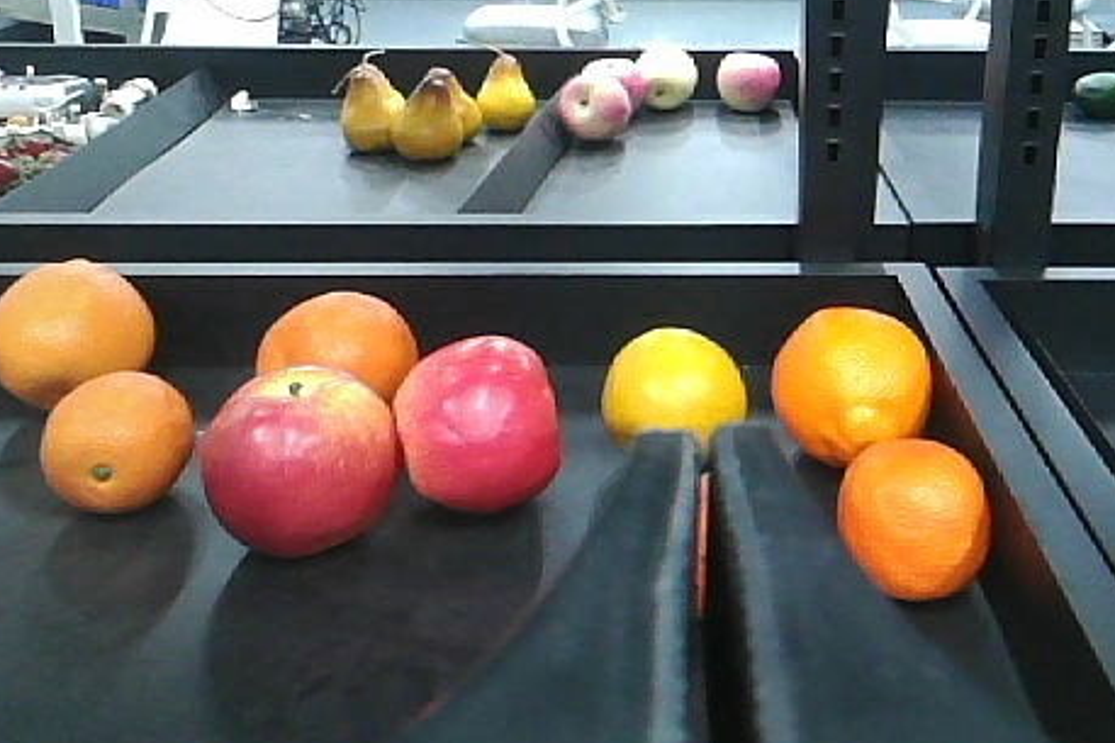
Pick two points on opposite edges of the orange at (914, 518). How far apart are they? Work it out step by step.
Actual size ~ 7.4 cm
Edges: (914, 439), (914, 600)
Size in the image = 600 - 439 = 161 px
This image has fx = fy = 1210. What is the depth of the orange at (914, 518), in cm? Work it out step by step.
Depth = focal length * actual size / size in the image = 1210 * 7.4 / 161 = 55.6 cm
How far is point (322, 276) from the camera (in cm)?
81.2
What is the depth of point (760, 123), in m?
1.48
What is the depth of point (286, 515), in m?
0.58
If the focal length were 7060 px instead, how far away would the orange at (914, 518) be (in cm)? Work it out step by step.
Depth = focal length * actual size / size in the image = 7060 * 7.4 / 161 = 324.5 cm
